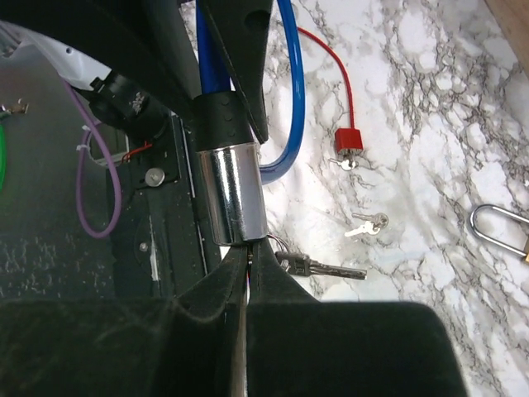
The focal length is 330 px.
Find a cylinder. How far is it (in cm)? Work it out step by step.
Location: (230, 167)
Opposite edges: (226, 146), (244, 242)
Span in pixels = √((244 - 226)² + (242 - 146)²) = 98 px
Real span ≈ 3.8 cm
Distance = focal length · real span / span in pixels = 330 · 3.8 / 98 = 12.8 cm
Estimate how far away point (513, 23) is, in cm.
46.2
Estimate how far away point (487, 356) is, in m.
0.353
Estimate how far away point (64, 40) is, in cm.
8.2
